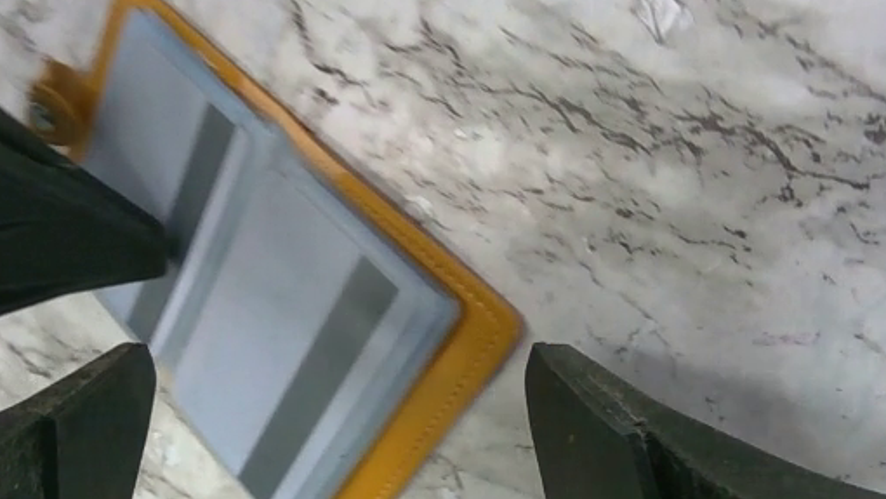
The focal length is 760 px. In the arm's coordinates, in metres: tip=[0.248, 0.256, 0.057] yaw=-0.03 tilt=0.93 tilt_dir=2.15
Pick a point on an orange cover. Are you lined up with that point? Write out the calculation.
Orange cover: at (480, 345)
Where the gripper would land if lowered straight down: (445, 319)
Error right in the picture ≈ 0.009 m
Error up in the picture ≈ -0.006 m
Picture right, in the arm's axes = (cos(yaw), sin(yaw)) = (cos(-0.03), sin(-0.03)) = (1.000, -0.030)
Picture up, in the arm's axes = (-sin(yaw), cos(yaw)) = (0.030, 1.000)
Move = error right · picture right + error up · picture up = 0.009 · (1.000, -0.030) + (-0.006) · (0.030, 1.000) = (0.009, -0.006) m
Goal = tip + move = (0.248, 0.256) + (0.009, -0.006) = (0.257, 0.250) m
Length of the move = √(0.009² + (-0.006)²) = 0.011 m
Lined up (within 0.02 m)? 0.011 < 0.02, so yes
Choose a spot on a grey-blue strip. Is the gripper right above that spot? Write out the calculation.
Grey-blue strip: at (362, 303)
Where the gripper would land if lowered straight down: (445, 319)
Error right in the picture ≈ -0.024 m
Error up in the picture ≈ 0.001 m
Picture right, in the arm's axes = (cos(yaw), sin(yaw)) = (cos(-0.03), sin(-0.03)) = (1.000, -0.030)
Picture up, in the arm's axes = (-sin(yaw), cos(yaw)) = (0.030, 1.000)
Move = error right · picture right + error up · picture up = -0.024 · (1.000, -0.030) + 0.001 · (0.030, 1.000) = (-0.024, 0.002) m
Goal = tip + move = (0.248, 0.256) + (-0.024, 0.002) = (0.224, 0.258) m
Length of the move = √((-0.024)² + 0.002²) = 0.024 m
Lined up (within 0.02 m)? 0.024 ≥ 0.02, so no
